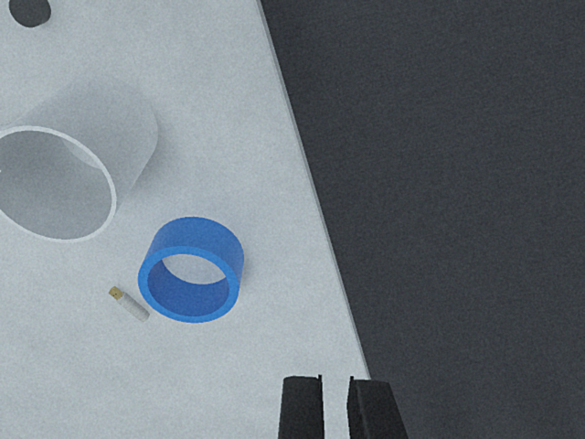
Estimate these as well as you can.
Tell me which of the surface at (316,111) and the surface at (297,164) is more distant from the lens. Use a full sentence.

Of the pair the surface at (316,111) and the surface at (297,164), the one farther out is the surface at (316,111).

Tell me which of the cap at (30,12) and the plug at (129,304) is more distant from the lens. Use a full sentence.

Of the pair the cap at (30,12) and the plug at (129,304), the one farther out is the plug.

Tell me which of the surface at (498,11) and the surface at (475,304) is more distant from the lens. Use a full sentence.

Of the pair the surface at (498,11) and the surface at (475,304), the one farther out is the surface at (475,304).

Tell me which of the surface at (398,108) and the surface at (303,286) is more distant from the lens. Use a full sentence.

Of the pair the surface at (398,108) and the surface at (303,286), the one farther out is the surface at (398,108).

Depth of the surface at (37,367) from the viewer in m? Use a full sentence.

From the viewpoint of this photo, the surface at (37,367) is 0.581 m away.

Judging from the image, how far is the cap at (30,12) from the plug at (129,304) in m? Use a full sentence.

The estimated distance from the plug at (129,304) to the cap at (30,12) is 0.289 m.

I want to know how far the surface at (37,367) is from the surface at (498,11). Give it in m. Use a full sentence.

Taking depth into account, the surface at (37,367) and the surface at (498,11) are 1.151 m apart.

